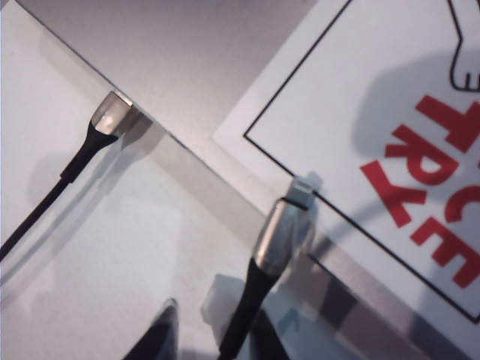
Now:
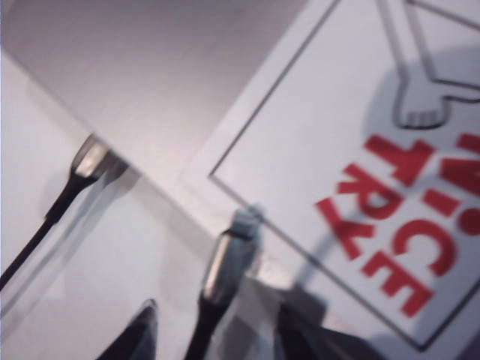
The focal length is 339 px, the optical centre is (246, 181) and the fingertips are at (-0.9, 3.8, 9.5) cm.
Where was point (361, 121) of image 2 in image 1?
[413, 82]
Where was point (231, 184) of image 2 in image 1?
[267, 146]
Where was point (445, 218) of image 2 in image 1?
out of view
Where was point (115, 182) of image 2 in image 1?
[134, 145]
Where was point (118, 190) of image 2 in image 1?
[137, 152]
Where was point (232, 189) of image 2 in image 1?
[268, 151]
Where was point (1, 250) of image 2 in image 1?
[2, 214]
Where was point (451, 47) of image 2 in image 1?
out of view
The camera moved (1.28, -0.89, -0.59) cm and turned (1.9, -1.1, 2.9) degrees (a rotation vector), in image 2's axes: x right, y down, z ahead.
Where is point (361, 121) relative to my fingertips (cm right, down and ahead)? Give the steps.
Match in image 1: (413, 82)
Lens distortion: small
Without the rotation = (413, 82) rotated by (-1.9, 1.1, -2.9) degrees = (415, 85)
Disparity in x = 415 - 361 = 54 px
Pixels from centre = 415 - 246 = 169 px
Depth = (focal length × move right - pixels from centre × move ahead) / disparity = (339 × 1.28 - 169 × (-0.59)) / 54 = (433.92 - (-99.71)) / 54 = 533.63 / 54 = 9.9 cm
Right of the camera = (x - centre x) × depth / focal length = (361 - 246) × 9.9 / 339 = 3.4 cm
Down from the camera = (y - centre y) × depth / focal length = (121 - 181) × 9.9 / 339 = -1.8 cm
From the fingertips = (right, down, depth) - fingertips = (3.4, -1.8, 9.9) - (-0.9, 3.8, 9.5) = (4.3, -5.6, 0.4) cm
Would closing now pinch that exact spot? no
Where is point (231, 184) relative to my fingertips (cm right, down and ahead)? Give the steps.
Match in image 1: (267, 146)
Lens distortion: small
Without the rotation = (267, 146) rotated by (-1.9, 1.1, -2.9) degrees = (272, 156)
Disparity in x = 272 - 231 = 41 px
Pixels from centre = 272 - 246 = 26 px
Depth = (focal length × move right - pixels from centre × move ahead) / disparity = (339 × 1.28 - 26 × (-0.59)) / 41 = (433.92 - (-15.34)) / 41 = 449.26 / 41 = 11.0 cm
Right of the camera = (x - centre x) × depth / focal length = (231 - 246) × 11.0 / 339 = -0.5 cm
Down from the camera = (y - centre y) × depth / focal length = (184 - 181) × 11.0 / 339 = 0.1 cm
From the fingertips = (right, down, depth) - fingertips = (-0.5, 0.1, 11.0) - (-0.9, 3.8, 9.5) = (0.4, -3.7, 1.5) cm
Would closing now pinch that exact spot? no
